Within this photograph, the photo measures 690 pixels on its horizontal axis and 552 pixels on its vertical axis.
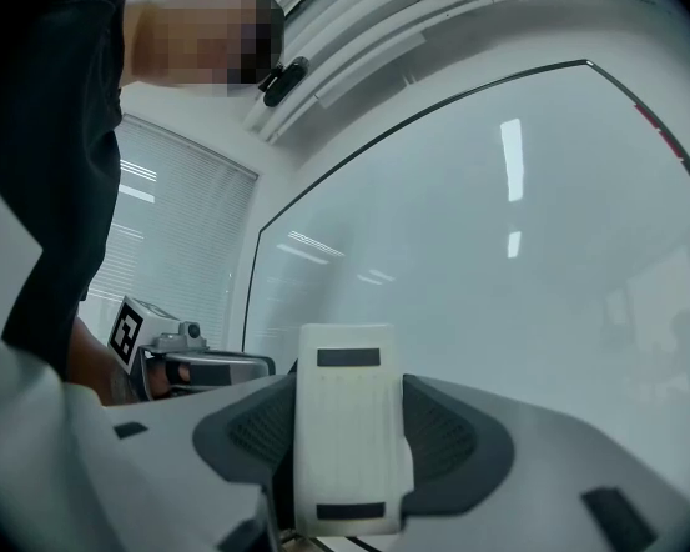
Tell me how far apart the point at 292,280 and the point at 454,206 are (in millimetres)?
433

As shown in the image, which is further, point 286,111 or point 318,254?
point 286,111

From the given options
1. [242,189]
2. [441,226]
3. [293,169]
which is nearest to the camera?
[441,226]

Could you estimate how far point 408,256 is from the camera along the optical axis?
0.968 feet

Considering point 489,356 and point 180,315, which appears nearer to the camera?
point 489,356

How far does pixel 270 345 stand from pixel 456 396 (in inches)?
22.81

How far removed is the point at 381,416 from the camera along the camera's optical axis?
75 millimetres

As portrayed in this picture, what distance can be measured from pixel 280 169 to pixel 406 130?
4.552 feet

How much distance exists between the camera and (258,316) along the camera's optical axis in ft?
2.099

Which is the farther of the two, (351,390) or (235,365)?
(235,365)

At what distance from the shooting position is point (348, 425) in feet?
0.237

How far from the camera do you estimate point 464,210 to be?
0.802ft

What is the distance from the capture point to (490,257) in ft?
0.681

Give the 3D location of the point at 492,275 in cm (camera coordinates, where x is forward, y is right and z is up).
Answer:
(20.2, 18.6, 0.2)

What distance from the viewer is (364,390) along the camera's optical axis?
0.080 m

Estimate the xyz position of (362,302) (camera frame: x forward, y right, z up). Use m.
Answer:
(0.337, 0.032, -0.049)

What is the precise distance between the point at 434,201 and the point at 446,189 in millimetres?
28

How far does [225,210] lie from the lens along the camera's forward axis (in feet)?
3.554

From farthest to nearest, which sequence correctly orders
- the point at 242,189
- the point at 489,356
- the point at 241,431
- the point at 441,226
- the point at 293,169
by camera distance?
the point at 293,169 → the point at 242,189 → the point at 441,226 → the point at 489,356 → the point at 241,431

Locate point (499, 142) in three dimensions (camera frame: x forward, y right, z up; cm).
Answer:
(21.6, 24.7, 21.8)

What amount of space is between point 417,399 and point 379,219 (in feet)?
1.088

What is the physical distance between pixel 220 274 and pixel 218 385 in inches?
42.90

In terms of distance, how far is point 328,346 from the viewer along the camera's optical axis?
9.0cm
